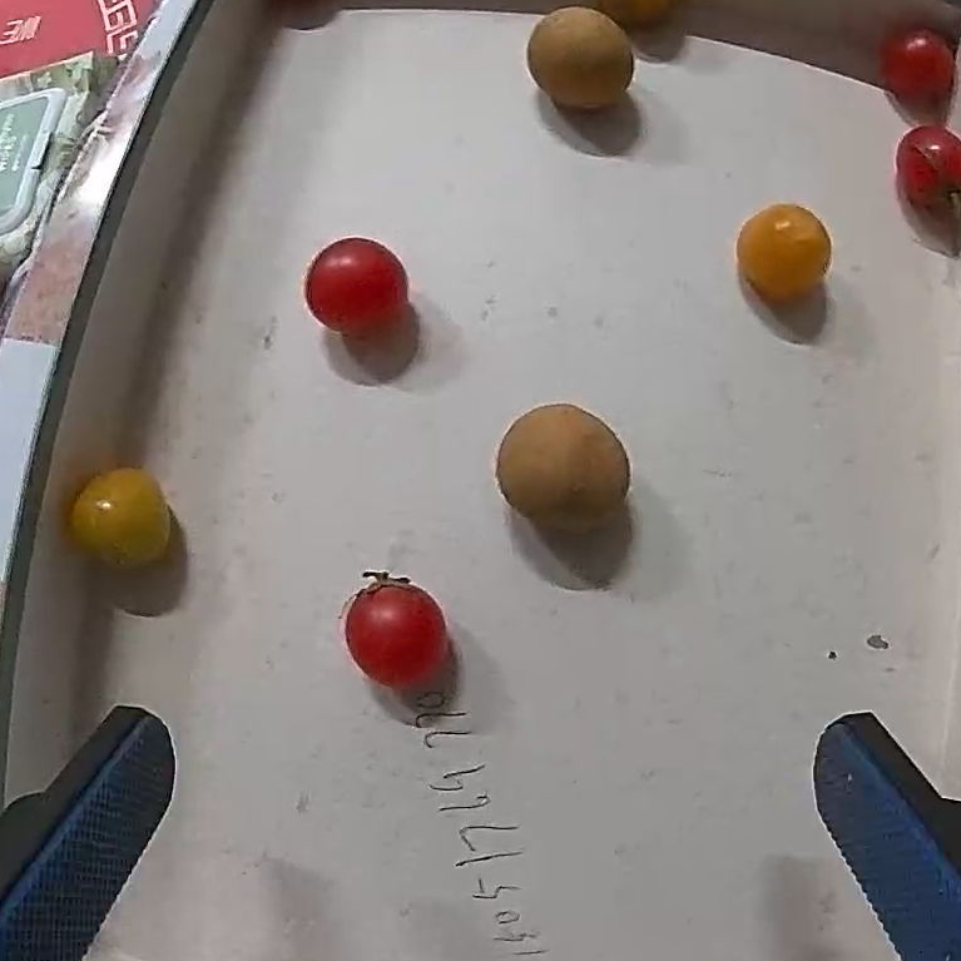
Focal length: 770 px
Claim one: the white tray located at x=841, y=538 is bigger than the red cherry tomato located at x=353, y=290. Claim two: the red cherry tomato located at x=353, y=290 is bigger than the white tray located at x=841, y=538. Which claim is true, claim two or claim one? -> claim one
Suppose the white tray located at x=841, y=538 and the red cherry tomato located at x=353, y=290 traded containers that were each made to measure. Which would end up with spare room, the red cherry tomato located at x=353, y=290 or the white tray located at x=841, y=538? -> the red cherry tomato
